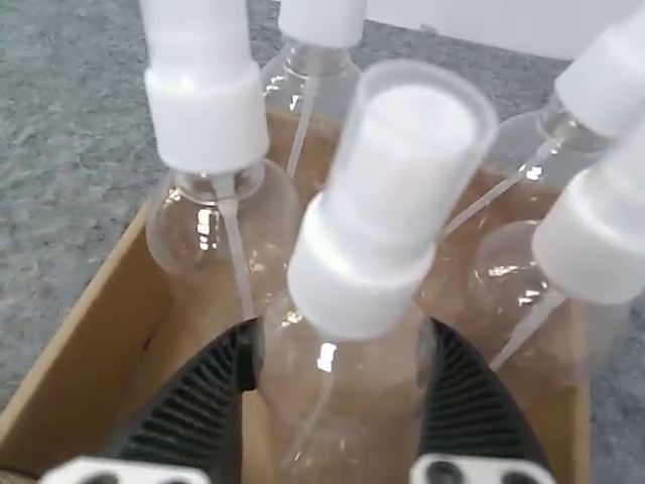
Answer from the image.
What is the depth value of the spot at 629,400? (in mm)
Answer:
229 millimeters
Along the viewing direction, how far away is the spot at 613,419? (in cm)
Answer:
22.4 centimeters
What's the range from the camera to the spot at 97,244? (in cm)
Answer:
26.6 centimeters
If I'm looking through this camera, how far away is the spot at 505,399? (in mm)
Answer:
103 millimeters
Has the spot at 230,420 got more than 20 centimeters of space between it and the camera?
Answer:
no
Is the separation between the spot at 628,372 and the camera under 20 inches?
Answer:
yes
